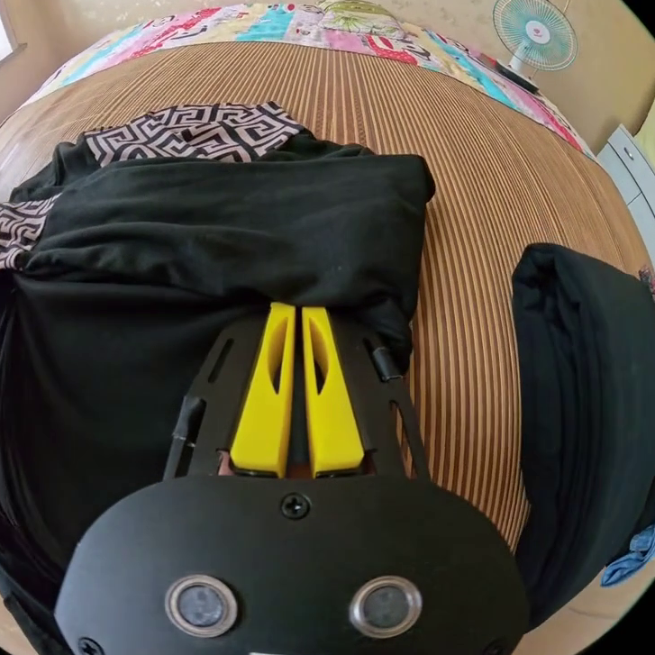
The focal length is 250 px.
The point at 346,110 lies at roughly 31.3 centimeters from the camera.
As the crow flies, the point at 346,110 to the point at 349,132 is 7.5 centimeters.
In camera coordinates, the point at 408,112 has a depth of 33.9 centimeters.
The camera depth at the point at 367,110 is 32.2 centimeters.
The point at 349,132 is at a depth of 29.2 centimeters.
